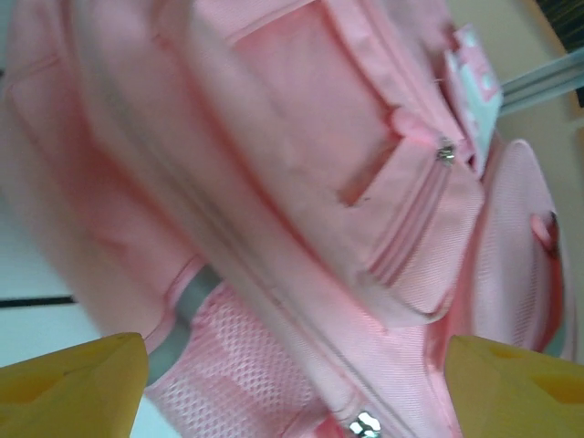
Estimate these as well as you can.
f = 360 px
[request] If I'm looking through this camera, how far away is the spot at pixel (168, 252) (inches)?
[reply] It's roughly 5.0 inches from the lens.
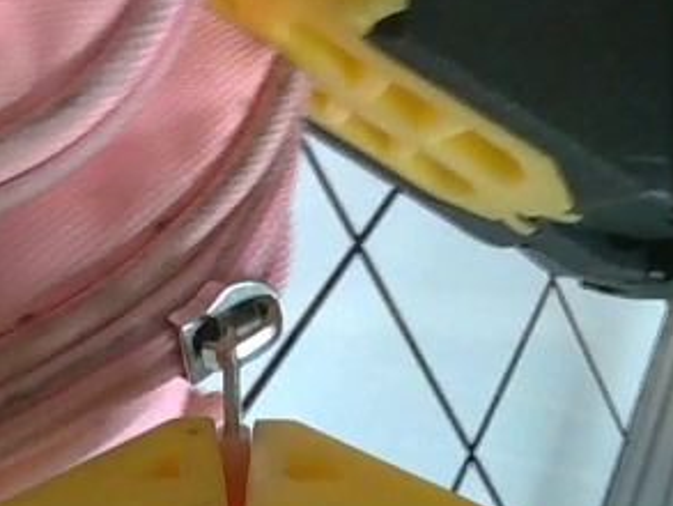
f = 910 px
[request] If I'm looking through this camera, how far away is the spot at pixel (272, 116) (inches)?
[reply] It's roughly 4.9 inches from the lens.
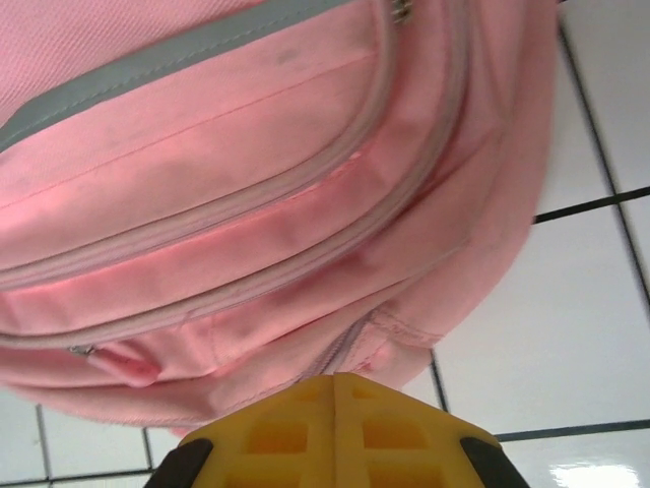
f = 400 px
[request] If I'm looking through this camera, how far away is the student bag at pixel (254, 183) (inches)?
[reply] It's roughly 5.9 inches from the lens.
